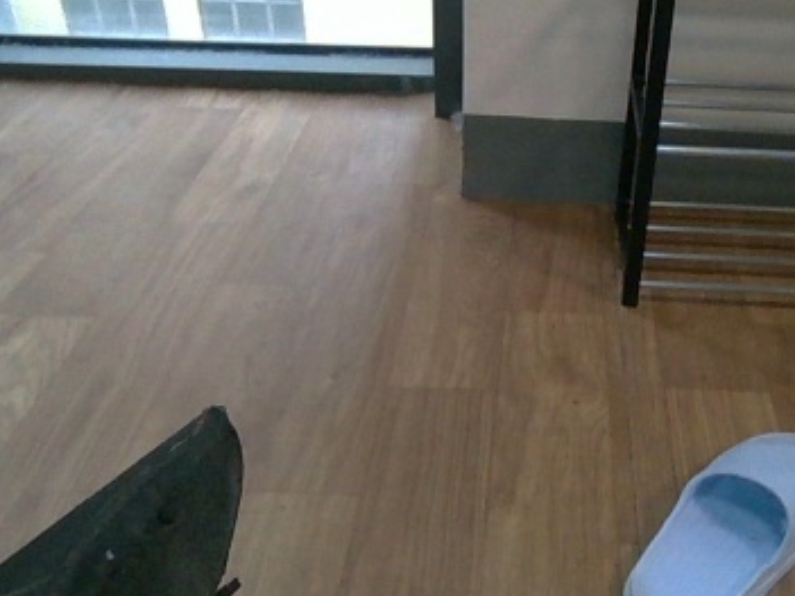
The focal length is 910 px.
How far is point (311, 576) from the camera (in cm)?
68.7
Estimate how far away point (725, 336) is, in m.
0.933
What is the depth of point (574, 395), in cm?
85.4
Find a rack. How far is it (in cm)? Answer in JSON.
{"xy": [691, 250], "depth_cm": 107.0}
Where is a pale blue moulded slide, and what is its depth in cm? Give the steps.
Position in the image: (757, 508)
Endpoints: (682, 493), (778, 579)
Size in pixels = sqrt((778 - 682)^2 + (579 - 493)^2) = 129 px
Real size ≈ 9.5 cm
Depth = focal length * real size / size in pixels = 910 * 9.5 / 129 = 67.0 cm
